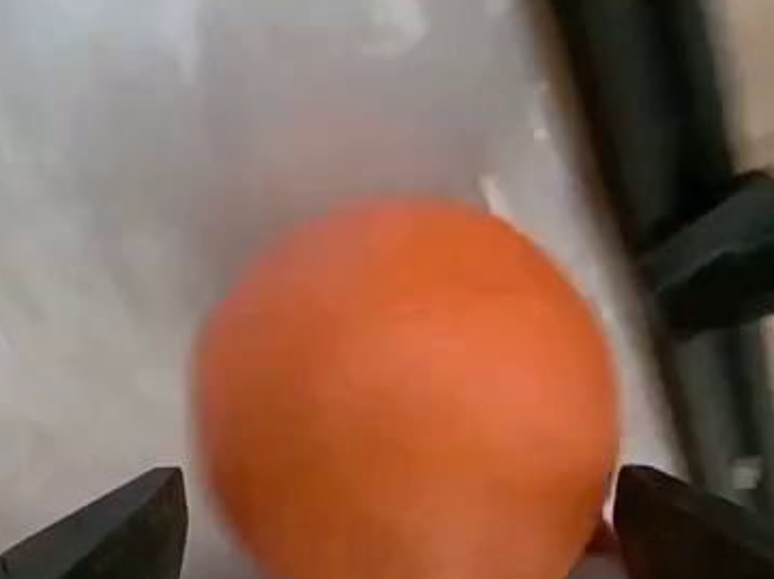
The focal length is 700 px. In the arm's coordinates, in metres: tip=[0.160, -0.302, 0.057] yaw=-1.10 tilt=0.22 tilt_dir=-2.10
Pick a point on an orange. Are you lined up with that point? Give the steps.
Orange: pixel (406, 410)
Where the gripper would land: (403, 499)
Error right in the picture ≈ -0.001 m
Error up in the picture ≈ 0.020 m
Picture right, in the arm's axes = (cos(yaw), sin(yaw)) = (cos(-1.10), sin(-1.10)) = (0.454, -0.891)
Picture up, in the arm's axes = (-sin(yaw), cos(yaw)) = (0.891, 0.454)
Move = error right × picture right + error up × picture up = -0.001 × (0.454, -0.891) + 0.020 × (0.891, 0.454) = (0.017, 0.010) m
Goal = tip + move = (0.160, -0.302) + (0.017, 0.010) = (0.177, -0.292) m
Distance to move = √(0.017² + 0.010²) = 0.01972 m
Lined up (within 0.02 m)? 0.01972 < 0.02, so yes
